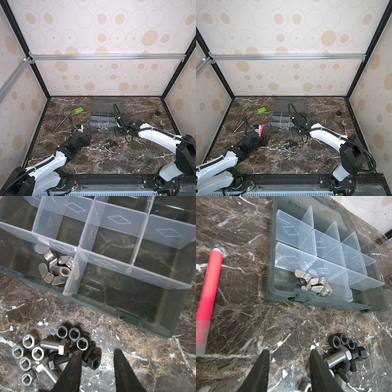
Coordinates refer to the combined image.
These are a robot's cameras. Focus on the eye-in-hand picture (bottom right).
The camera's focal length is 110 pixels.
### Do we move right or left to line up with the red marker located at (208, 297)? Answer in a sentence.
The side of the gripper that the red marker located at (208, 297) is on is the left.

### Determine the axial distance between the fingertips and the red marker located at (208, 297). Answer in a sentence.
Along where the gripper points, the separation between its tips and the red marker located at (208, 297) is 62 millimeters.

